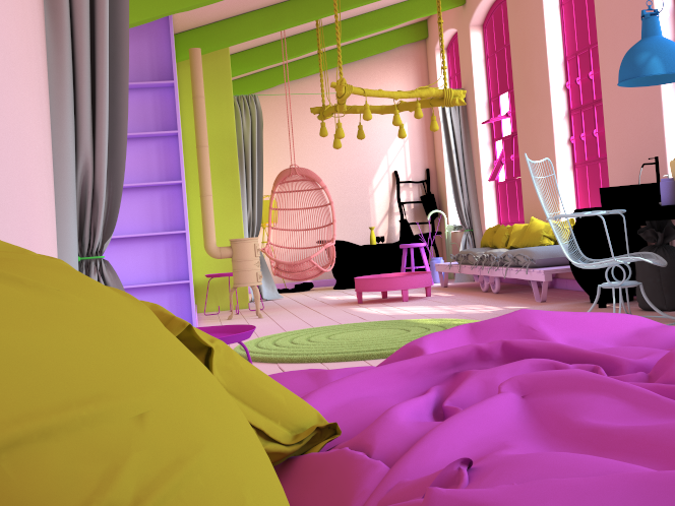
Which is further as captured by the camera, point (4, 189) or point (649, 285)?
point (649, 285)

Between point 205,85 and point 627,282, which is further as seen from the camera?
point 205,85

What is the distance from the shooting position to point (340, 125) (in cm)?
950

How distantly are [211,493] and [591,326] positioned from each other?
1.93 meters

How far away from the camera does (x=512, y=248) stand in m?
9.86

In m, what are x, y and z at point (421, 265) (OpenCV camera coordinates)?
(1.23, 0.19, 13.18)

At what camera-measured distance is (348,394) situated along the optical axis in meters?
2.03

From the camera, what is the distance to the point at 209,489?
0.98 m

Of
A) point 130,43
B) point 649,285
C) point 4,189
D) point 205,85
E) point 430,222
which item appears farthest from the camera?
point 430,222

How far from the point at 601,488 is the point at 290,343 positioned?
5.12 meters

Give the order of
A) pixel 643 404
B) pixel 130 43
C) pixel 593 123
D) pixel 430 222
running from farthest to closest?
pixel 430 222 → pixel 593 123 → pixel 130 43 → pixel 643 404

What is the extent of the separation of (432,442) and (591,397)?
15.5 inches

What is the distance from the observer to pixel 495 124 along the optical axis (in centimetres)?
1216

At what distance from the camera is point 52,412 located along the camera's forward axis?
877mm

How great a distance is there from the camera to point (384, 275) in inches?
418

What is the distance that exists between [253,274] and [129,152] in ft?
5.72

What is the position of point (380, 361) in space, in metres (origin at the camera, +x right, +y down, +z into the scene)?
(0.26, 0.65, 5.40)

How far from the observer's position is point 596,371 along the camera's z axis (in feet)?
6.87

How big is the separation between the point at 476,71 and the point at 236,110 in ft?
10.9

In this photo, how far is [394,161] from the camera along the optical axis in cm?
1440

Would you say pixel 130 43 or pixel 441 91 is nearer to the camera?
pixel 130 43

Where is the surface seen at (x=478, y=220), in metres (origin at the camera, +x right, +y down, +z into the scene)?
(1.96, -0.45, 12.48)

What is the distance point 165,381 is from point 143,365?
1.2 inches
